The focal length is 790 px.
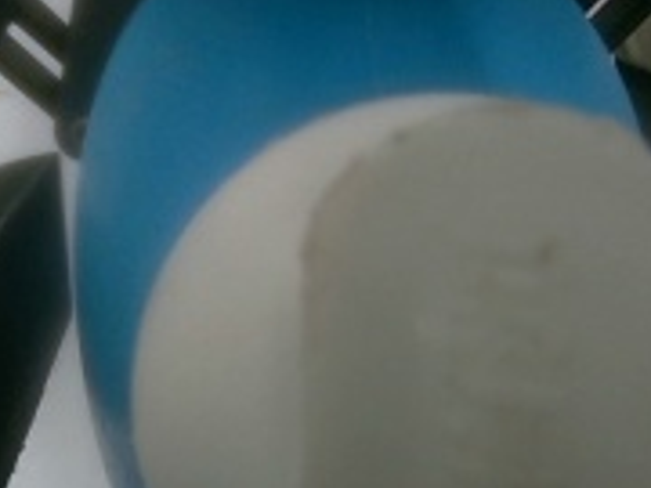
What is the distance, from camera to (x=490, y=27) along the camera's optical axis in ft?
0.20

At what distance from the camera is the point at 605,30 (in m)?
0.10

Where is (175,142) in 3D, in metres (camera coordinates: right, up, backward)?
(-0.011, 0.007, -0.056)

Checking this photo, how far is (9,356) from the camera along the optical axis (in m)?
0.10

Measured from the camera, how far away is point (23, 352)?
0.10m

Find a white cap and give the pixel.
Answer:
[471,363]

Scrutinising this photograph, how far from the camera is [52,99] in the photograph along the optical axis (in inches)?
3.65

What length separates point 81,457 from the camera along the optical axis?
12.39 inches

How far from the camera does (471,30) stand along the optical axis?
0.205ft

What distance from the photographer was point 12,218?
100mm
